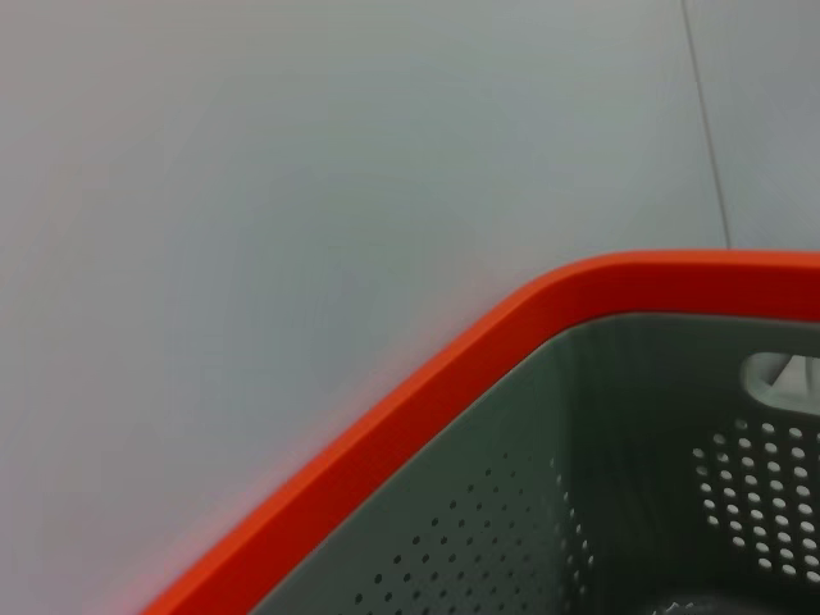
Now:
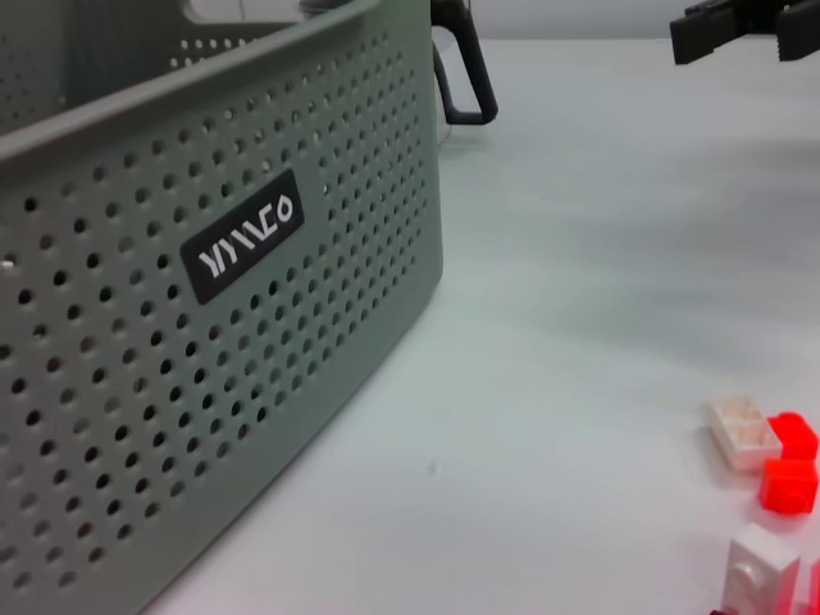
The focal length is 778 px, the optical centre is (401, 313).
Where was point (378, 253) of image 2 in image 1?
out of view
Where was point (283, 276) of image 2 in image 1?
out of view
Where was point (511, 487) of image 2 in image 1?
out of view
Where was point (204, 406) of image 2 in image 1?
out of view
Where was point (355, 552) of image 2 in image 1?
out of view
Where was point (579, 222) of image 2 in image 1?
out of view
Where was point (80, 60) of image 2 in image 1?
[582, 443]
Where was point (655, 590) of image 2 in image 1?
out of view
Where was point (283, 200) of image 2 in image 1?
out of view
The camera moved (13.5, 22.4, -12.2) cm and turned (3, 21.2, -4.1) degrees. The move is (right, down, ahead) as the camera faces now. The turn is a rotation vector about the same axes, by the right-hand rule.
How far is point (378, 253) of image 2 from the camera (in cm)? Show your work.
Match in image 1: out of view, so can't triangulate
Estimated depth ≈ 33.5 cm
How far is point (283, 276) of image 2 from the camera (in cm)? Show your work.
Match in image 1: out of view, so can't triangulate
Estimated depth ≈ 27.4 cm
